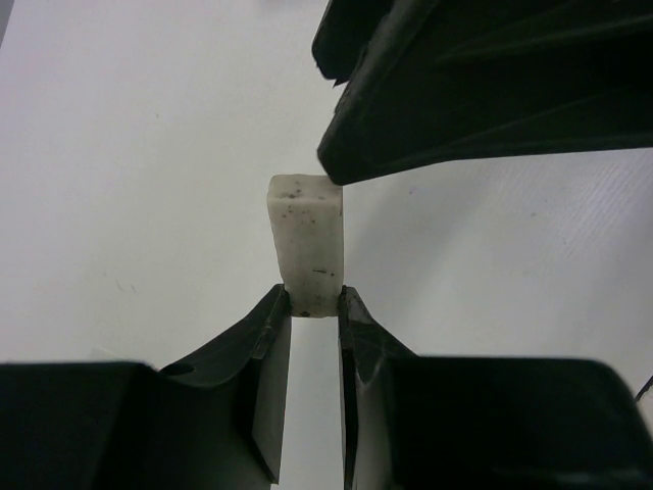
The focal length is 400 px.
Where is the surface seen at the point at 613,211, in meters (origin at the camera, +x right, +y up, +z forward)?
(0.238, 0.032, 0.330)

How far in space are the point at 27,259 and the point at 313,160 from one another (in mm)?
335

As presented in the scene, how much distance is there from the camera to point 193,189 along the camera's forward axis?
1.266ft

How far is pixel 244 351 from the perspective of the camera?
0.280ft

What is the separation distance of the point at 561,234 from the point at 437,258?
106mm

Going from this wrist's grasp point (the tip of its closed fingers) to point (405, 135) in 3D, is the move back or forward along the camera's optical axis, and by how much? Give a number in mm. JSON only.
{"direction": "back", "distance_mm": 63}

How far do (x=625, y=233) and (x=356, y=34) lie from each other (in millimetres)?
328

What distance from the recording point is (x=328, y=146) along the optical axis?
91 mm

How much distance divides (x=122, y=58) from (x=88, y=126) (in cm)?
7.5

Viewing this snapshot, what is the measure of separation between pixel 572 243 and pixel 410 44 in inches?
13.06

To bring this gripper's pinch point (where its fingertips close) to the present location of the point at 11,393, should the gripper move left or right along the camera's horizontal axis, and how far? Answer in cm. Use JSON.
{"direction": "left", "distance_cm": 2.1}

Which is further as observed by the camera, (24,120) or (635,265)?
(24,120)

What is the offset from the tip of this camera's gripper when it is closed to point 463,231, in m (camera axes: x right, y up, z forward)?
(0.124, 0.033, 0.202)

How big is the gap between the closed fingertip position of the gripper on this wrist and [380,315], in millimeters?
236

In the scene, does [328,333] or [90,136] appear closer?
[328,333]

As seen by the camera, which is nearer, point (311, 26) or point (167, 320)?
point (311, 26)

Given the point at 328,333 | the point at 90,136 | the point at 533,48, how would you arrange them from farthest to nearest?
1. the point at 90,136
2. the point at 328,333
3. the point at 533,48

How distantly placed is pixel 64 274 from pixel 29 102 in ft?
0.585

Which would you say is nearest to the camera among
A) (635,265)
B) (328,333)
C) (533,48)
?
(533,48)

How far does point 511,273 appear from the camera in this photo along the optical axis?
0.350 meters

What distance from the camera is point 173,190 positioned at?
1.278 ft

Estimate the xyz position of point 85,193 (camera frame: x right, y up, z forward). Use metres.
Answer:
(-0.251, 0.059, 0.405)

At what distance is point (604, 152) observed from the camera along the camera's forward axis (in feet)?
1.063

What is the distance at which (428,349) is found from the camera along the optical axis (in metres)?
0.373

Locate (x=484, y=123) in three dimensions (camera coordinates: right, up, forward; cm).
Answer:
(3.2, 2.7, 8.3)

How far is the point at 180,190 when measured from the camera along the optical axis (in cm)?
38.8

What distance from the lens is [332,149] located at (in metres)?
0.091
